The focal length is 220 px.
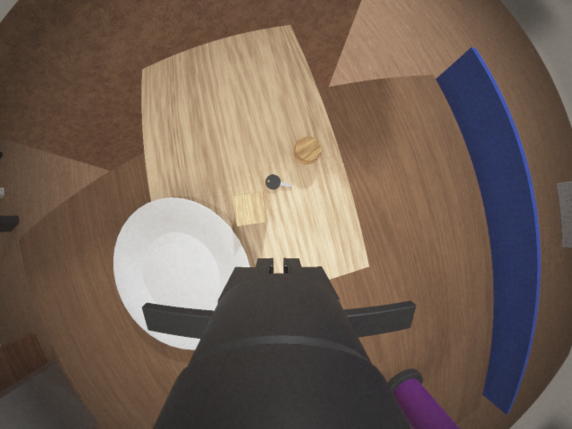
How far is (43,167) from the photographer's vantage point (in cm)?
91.6

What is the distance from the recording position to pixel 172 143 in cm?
33.8

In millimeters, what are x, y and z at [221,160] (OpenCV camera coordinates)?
(-103, -86, 340)

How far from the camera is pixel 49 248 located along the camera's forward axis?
324 mm

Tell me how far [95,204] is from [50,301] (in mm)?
345

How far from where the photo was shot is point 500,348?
0.350 meters

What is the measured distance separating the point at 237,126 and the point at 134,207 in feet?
0.753

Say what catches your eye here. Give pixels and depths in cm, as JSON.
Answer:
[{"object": "plate", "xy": [174, 260], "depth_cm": 33.1}, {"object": "cylinder", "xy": [307, 150], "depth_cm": 32.2}, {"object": "key", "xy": [275, 182], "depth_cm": 33.8}, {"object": "cube", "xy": [250, 208], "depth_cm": 30.0}]

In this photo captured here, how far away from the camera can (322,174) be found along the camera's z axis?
1.129ft

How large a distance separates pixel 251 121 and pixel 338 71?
925mm

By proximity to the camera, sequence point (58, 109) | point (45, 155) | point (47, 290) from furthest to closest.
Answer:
1. point (45, 155)
2. point (58, 109)
3. point (47, 290)

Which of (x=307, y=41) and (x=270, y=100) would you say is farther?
(x=307, y=41)

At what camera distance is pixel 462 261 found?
350 millimetres

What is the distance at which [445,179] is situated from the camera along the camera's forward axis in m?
0.351

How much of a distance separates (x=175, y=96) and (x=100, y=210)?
0.261 metres

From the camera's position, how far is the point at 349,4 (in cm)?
44.5

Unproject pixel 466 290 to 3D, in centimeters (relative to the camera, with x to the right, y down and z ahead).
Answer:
(38.1, 16.0, 34.9)

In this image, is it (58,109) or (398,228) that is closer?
(398,228)
